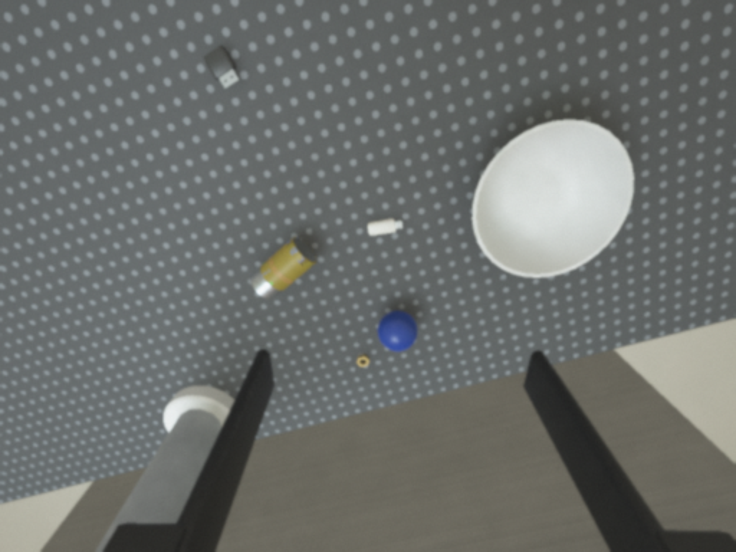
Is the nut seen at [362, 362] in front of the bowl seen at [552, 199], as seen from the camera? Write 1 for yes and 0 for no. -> 0
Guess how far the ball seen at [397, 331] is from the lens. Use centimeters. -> Close to 36 centimeters.
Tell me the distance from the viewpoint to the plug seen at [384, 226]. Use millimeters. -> 343 millimeters, roughly.
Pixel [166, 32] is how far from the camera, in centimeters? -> The camera is 29 centimeters from pixel [166, 32].
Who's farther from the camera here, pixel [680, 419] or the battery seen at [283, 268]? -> Pixel [680, 419] sits farther back.
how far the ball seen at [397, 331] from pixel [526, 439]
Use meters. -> They're about 0.47 meters apart.
